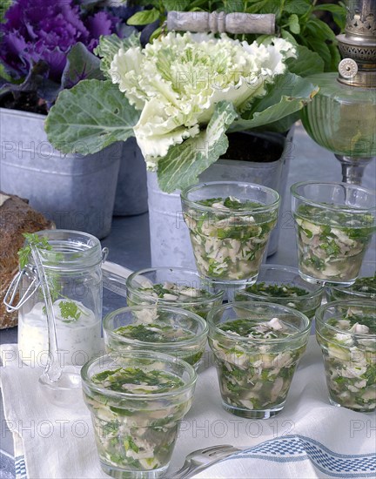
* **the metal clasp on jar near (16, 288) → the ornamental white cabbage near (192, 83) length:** 23 centimetres
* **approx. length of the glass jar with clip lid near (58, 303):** 13 centimetres
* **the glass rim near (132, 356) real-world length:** 8 centimetres
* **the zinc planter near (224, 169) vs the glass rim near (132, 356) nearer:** the glass rim
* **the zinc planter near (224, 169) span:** 16 centimetres
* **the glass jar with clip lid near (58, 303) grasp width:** 8 centimetres
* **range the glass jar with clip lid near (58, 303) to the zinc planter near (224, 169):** 21 centimetres
